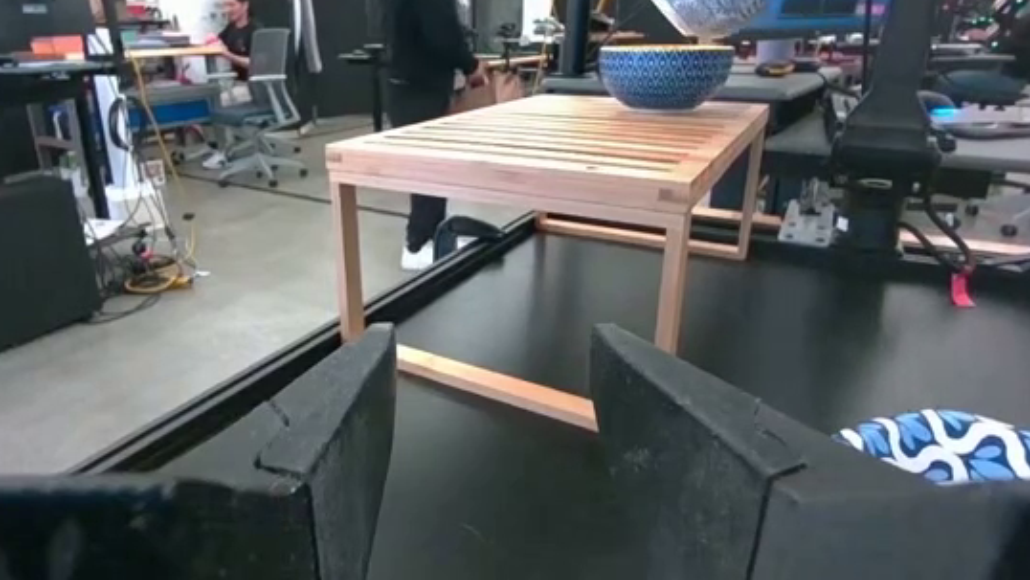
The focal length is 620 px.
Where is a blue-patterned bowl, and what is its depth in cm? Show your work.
Pixel: (665, 73)
Edge pixels: (600, 77), (726, 77)
Apparent size = 726 - 600 = 126 px
Real size ≈ 10.9 cm
Depth = focal length * real size / apparent size = 620 * 10.9 / 126 = 53.6 cm
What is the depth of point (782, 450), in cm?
6.3
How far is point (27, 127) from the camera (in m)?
3.425
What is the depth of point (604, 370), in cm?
9.9
